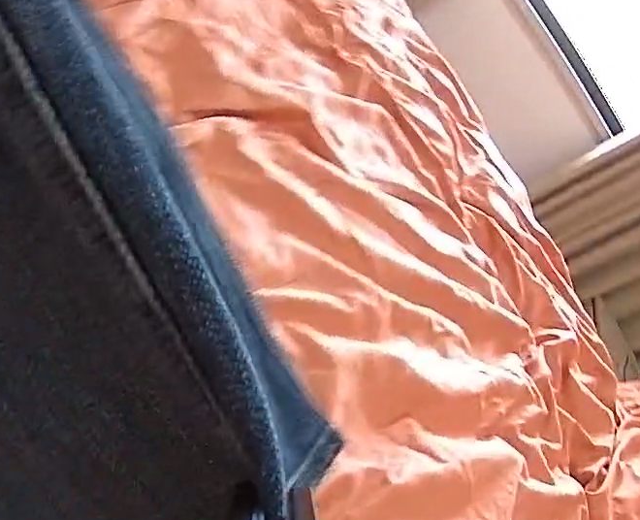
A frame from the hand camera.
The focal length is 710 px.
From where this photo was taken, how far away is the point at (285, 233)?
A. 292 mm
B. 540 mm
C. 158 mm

B

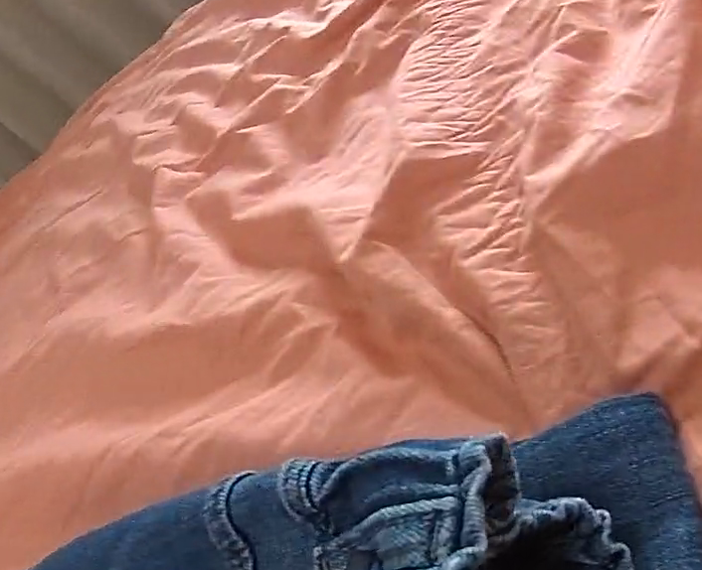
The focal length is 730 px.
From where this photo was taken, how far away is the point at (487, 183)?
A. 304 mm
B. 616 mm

A

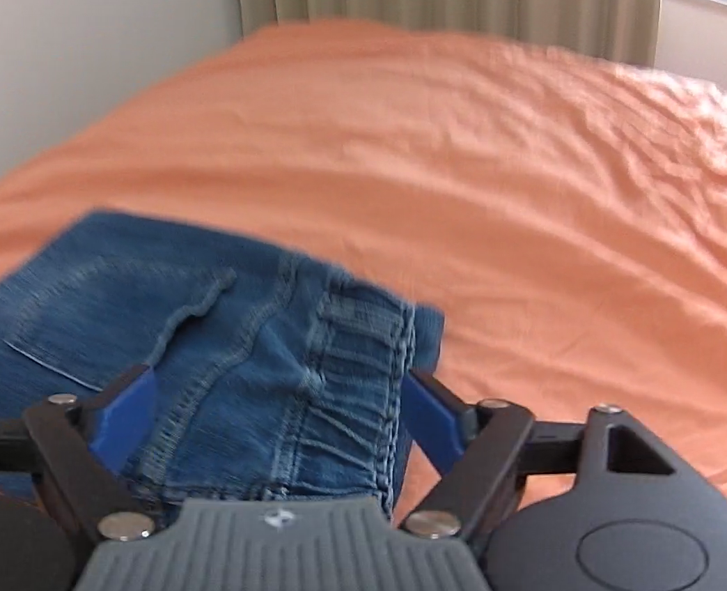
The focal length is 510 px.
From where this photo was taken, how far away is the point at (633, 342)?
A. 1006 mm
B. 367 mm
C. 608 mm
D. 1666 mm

B

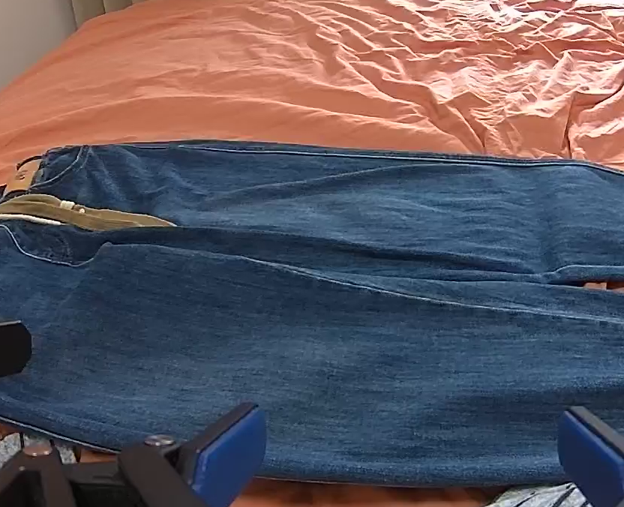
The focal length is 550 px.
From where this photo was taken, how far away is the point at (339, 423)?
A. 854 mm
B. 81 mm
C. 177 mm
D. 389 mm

D

